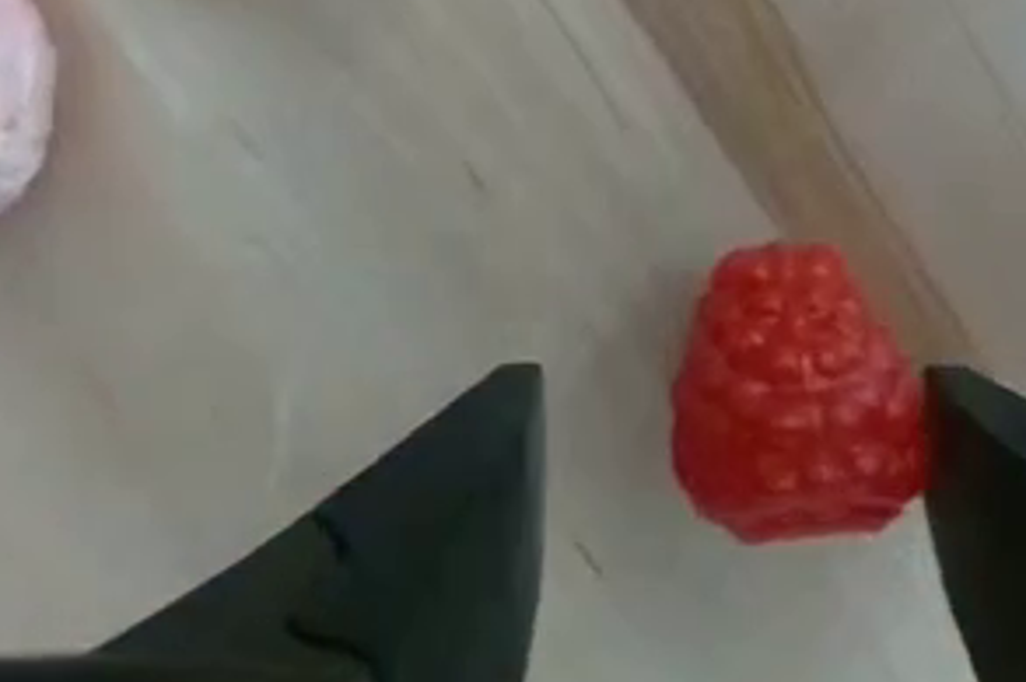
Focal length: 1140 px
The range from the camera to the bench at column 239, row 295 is 11 cm.
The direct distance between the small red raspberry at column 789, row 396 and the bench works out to 6 cm.
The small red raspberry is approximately 2 cm in width.
